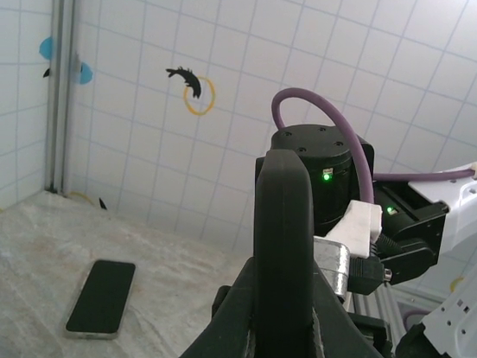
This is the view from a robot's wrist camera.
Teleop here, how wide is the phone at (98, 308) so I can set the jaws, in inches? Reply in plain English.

From the image, the width of the phone at (98, 308) is estimated at 3 in.

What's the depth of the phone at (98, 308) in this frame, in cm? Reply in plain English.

The distance from the camera to the phone at (98, 308) is 50 cm.

